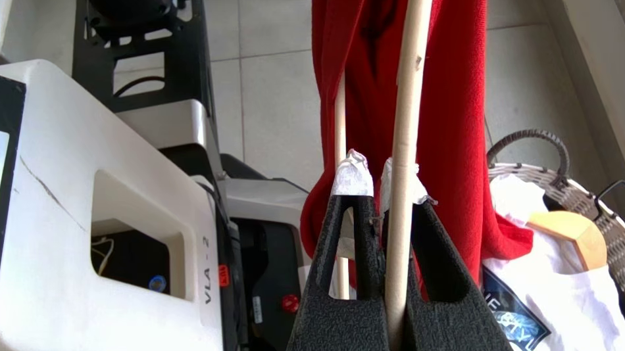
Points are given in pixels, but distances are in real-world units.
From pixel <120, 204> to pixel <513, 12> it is 1209mm.
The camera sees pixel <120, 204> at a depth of 297mm.
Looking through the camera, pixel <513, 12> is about 1159mm away.
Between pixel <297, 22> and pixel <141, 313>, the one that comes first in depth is pixel <141, 313>.
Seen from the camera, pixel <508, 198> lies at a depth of 622mm.
